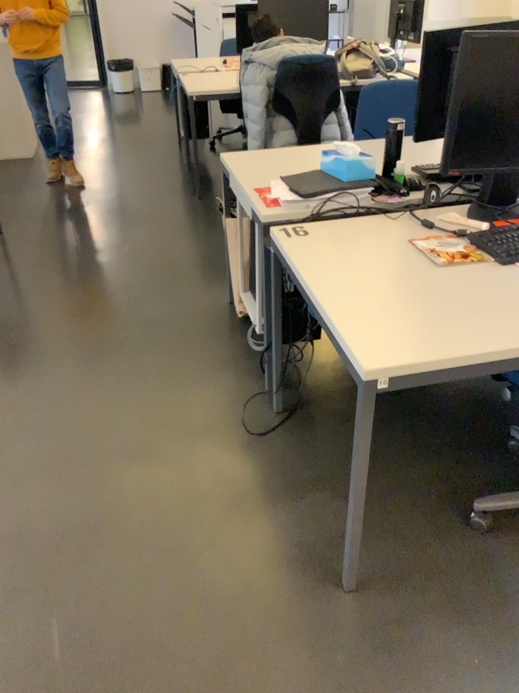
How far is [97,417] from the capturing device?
2.20m

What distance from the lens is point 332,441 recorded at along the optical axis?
6.75ft

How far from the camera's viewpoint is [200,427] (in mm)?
2133

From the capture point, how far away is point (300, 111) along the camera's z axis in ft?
11.9

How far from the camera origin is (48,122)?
4355 millimetres

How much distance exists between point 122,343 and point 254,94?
6.65 feet

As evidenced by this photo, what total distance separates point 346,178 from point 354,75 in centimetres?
252

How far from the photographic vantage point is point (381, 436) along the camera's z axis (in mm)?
2080

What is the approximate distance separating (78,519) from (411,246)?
1285mm

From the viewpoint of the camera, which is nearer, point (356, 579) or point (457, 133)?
point (356, 579)

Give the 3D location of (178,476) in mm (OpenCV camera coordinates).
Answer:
(-266, 456, 1928)

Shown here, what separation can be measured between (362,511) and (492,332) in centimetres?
76

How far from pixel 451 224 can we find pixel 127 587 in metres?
1.41

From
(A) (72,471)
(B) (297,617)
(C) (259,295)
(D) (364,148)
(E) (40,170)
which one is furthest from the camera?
(E) (40,170)

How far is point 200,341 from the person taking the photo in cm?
263

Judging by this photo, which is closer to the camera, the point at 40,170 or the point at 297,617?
the point at 297,617

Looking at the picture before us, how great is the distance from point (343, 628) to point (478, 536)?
51 cm

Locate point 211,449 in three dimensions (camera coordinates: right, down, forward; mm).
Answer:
(-166, 386, 2031)

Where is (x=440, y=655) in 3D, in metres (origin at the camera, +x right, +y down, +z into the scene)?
(0.44, 0.76, 1.40)

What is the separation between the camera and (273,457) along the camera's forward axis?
199cm

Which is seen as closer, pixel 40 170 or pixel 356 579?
pixel 356 579

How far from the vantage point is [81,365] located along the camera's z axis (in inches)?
98.5

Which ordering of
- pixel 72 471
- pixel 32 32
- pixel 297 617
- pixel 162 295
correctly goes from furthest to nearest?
pixel 32 32, pixel 162 295, pixel 72 471, pixel 297 617
